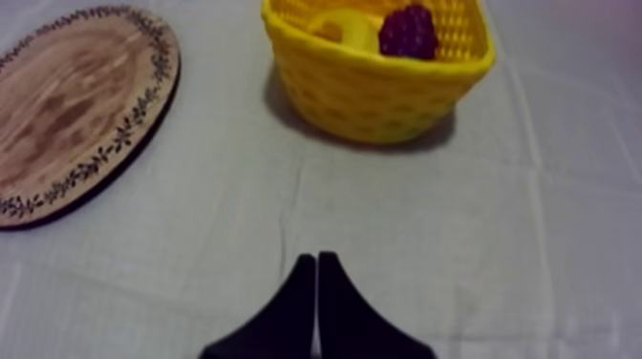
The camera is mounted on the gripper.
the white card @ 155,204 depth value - not in the image
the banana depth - 375 mm
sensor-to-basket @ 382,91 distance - 244 mm
